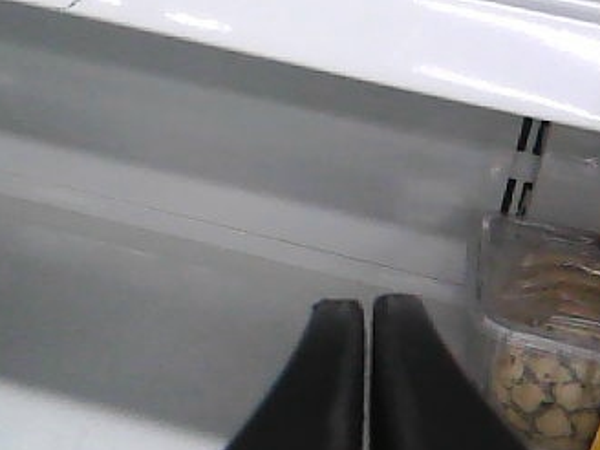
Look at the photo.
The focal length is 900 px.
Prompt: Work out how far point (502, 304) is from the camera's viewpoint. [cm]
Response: 51.3 centimeters

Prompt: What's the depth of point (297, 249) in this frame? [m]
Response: 0.683 meters

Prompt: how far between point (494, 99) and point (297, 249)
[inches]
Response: 17.5 inches

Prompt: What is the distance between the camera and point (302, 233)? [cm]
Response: 67.8 centimeters

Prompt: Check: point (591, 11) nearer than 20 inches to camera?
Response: yes

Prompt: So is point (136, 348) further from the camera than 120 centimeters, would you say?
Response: no

